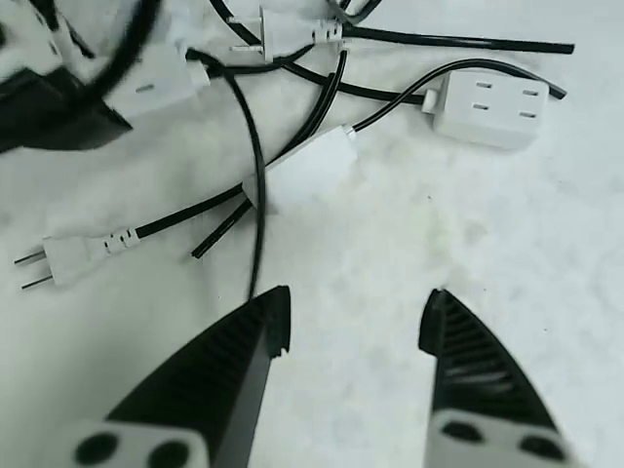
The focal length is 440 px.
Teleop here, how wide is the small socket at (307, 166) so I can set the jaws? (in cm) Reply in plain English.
The physical width of the small socket at (307, 166) comes out to 2.4 centimeters.
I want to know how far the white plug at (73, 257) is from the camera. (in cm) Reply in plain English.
From the lens, the white plug at (73, 257) is about 20.2 centimeters away.
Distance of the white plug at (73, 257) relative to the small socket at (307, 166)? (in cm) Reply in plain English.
The distance separating the small socket at (307, 166) and the white plug at (73, 257) is roughly 11.5 centimeters.
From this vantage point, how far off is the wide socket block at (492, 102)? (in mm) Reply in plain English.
In this image, the depth of the wide socket block at (492, 102) is roughly 207 millimeters.
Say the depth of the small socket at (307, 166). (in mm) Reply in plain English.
Seen from the camera, the small socket at (307, 166) lies at a depth of 190 millimeters.
